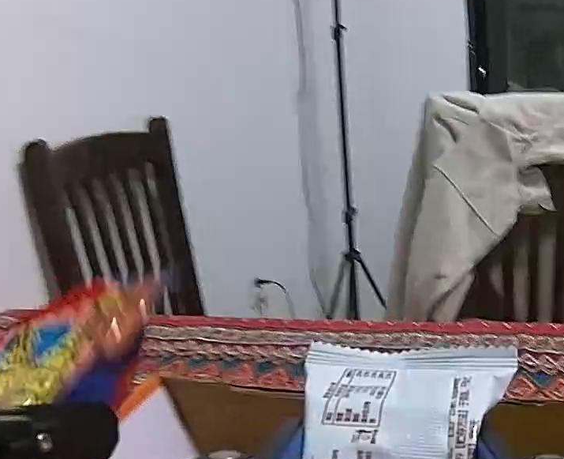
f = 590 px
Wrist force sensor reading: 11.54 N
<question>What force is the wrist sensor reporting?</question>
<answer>11.54 N</answer>
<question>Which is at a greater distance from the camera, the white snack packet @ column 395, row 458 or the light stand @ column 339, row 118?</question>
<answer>light stand</answer>
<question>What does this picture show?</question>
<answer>It shows a table with a patterned cloth and shiny packets on or near it, with dark wooden chairs and a black tripod stand against a pale wall behind.</answer>
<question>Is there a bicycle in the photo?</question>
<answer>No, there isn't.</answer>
